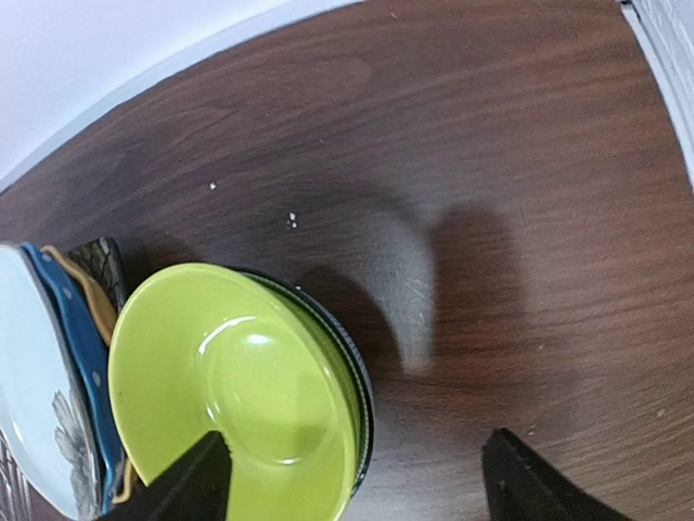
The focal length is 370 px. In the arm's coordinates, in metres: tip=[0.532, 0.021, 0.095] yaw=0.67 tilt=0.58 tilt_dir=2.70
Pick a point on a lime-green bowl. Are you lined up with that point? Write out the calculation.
Lime-green bowl: at (213, 353)
Where the gripper would land: (360, 452)
Gap right in the picture ~ -0.078 m
Gap up in the picture ~ 0.019 m
Picture right, in the arm's axes = (cos(yaw), sin(yaw)) = (cos(0.67), sin(0.67)) = (0.784, 0.621)
Picture up, in the arm's axes = (-sin(yaw), cos(yaw)) = (-0.621, 0.784)
Move = gap right * picture right + gap up * picture up = -0.078 * (0.784, 0.621) + 0.019 * (-0.621, 0.784) = (-0.073, -0.034) m
Goal = tip + move = (0.532, 0.021) + (-0.073, -0.034) = (0.459, -0.013) m
Length of the move = sqrt((-0.073)**2 + (-0.034)**2) = 0.081 m
Lined up (within 0.02 m)? 0.081 >= 0.02, so no
